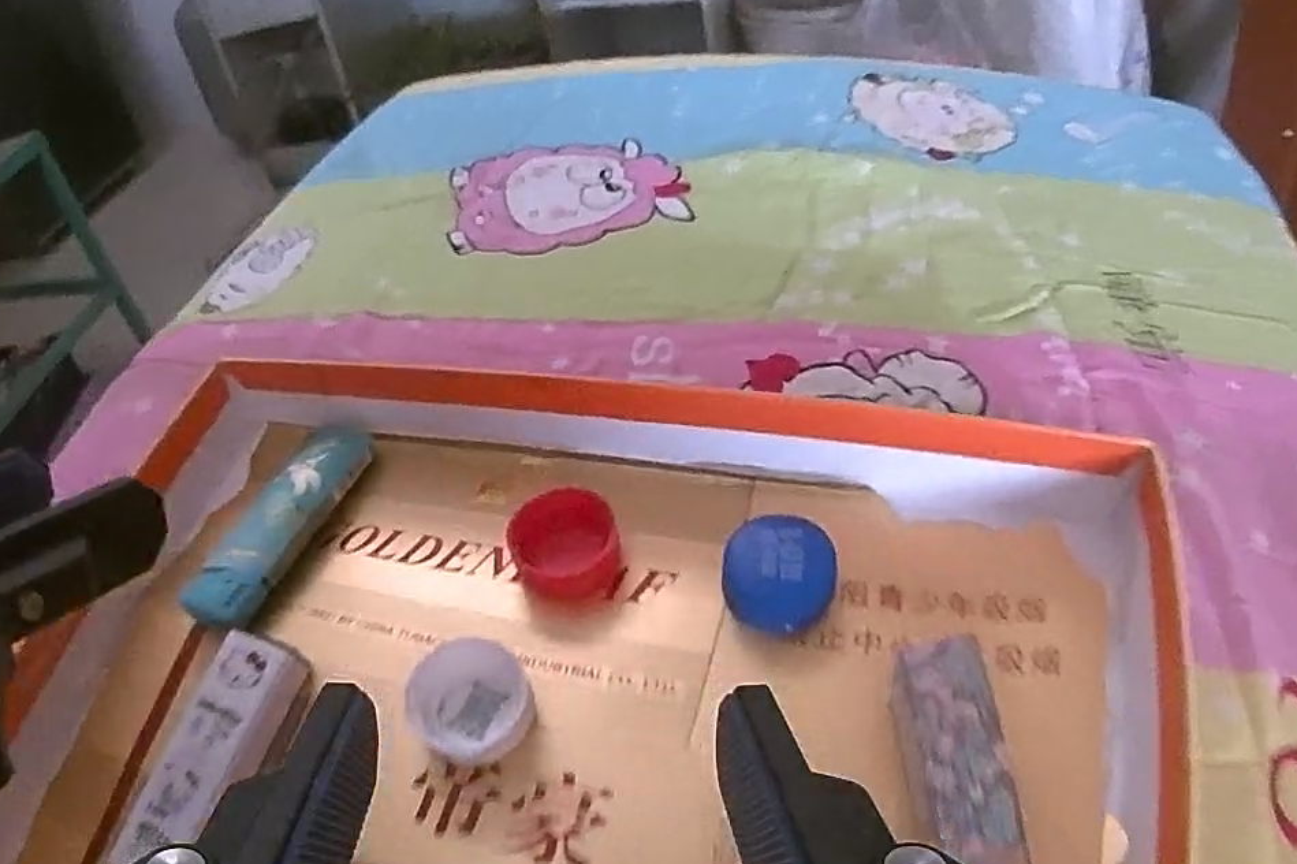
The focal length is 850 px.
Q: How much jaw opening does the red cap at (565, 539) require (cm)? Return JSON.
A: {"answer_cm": 2.9}
